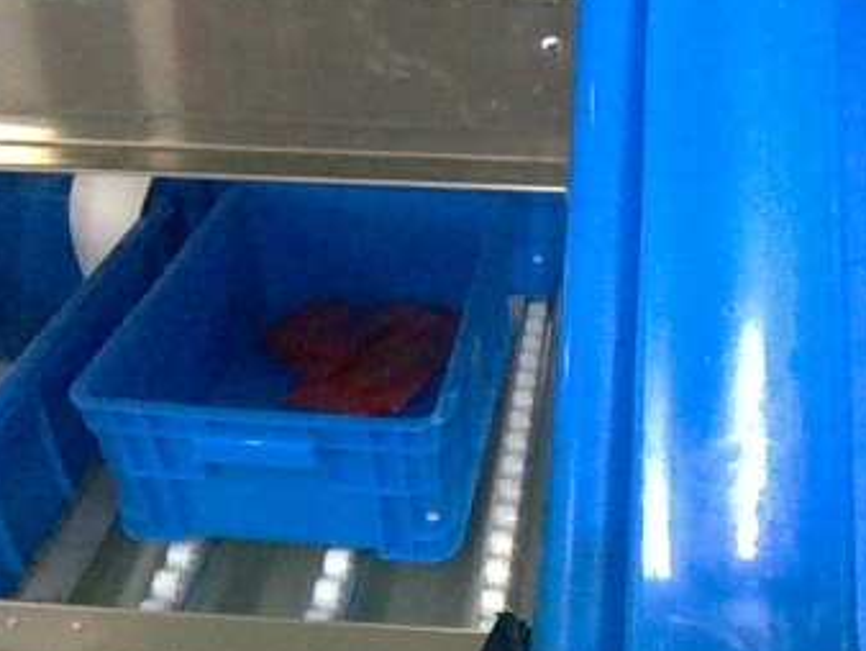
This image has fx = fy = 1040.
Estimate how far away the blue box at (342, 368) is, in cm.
85.9
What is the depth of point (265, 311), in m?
1.080
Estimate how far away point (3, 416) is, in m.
0.814
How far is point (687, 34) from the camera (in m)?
0.082
